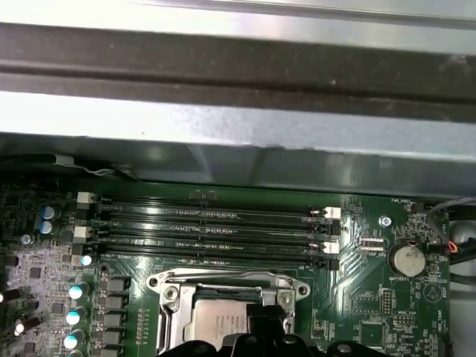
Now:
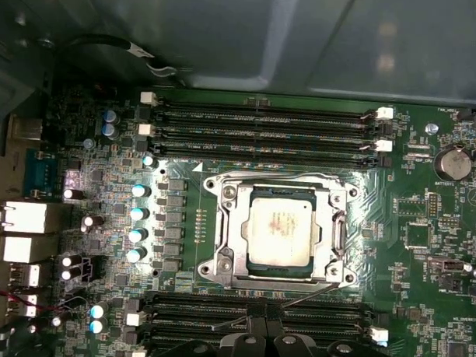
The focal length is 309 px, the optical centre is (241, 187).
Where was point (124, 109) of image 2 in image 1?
[66, 201]
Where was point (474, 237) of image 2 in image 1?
[431, 336]
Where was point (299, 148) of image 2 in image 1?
[247, 244]
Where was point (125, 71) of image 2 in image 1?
[62, 170]
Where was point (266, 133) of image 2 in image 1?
[212, 228]
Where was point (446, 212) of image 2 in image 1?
[401, 309]
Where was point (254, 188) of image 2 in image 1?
[197, 288]
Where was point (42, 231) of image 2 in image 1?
out of view
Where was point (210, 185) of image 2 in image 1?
[153, 283]
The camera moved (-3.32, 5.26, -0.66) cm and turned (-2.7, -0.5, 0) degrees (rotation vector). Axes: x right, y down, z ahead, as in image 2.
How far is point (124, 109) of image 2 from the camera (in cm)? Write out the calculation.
Match in image 1: (66, 201)
Lens distortion: small
Without the rotation = (66, 201) rotated by (2.7, 0.5, 0) degrees = (70, 186)
Shift in y = 186 - 109 = 77 px
Pixels from centre = 186 - 187 = -1 px
Depth = (focal length × move down - pixels from centre × move ahead) / shift = (309 × 5.26 - (-1) × (-0.66)) / 77 = (1625.34 - 0.66) / 77 = 1624.68 / 77 = 21.1 cm
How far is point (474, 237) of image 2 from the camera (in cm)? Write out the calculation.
Match in image 1: (431, 336)
Lens distortion: small
Without the rotation = (431, 336) rotated by (2.7, 0.5, 0) degrees = (431, 319)
Shift in y = 319 - 237 = 82 px
Pixels from centre = 319 - 187 = 132 px
Depth = (focal length × move down - pixels from centre × move ahead) / shift = (309 × 5.26 - 132 × (-0.66)) / 82 = (1625.34 - (-87.12)) / 82 = 1712.46 / 82 = 20.9 cm
